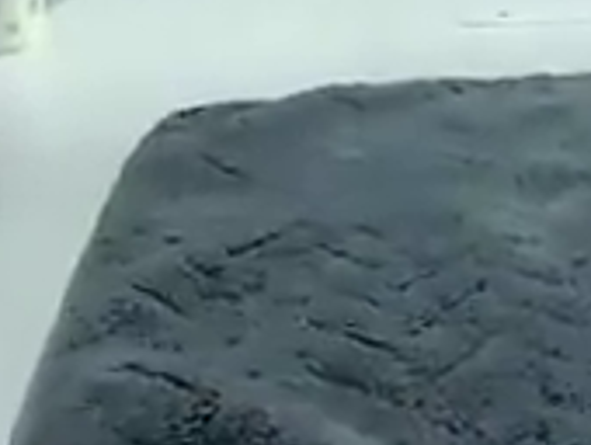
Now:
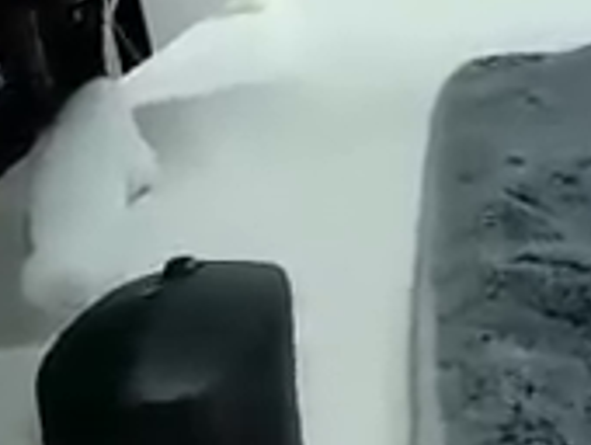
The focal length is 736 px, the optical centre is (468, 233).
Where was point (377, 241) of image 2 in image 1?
[6, 347]
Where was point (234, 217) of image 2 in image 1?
out of view
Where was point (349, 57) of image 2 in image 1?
[69, 109]
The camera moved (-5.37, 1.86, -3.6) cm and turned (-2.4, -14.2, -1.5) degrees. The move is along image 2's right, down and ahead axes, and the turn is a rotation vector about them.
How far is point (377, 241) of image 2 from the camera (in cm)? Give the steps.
Match in image 1: (6, 347)
Lens distortion: too large to triangulate
Depth by eye ≈ 23.9 cm
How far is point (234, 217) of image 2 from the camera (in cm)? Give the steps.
Match in image 1: out of view, so can't triangulate
Depth by eye ≈ 26.9 cm
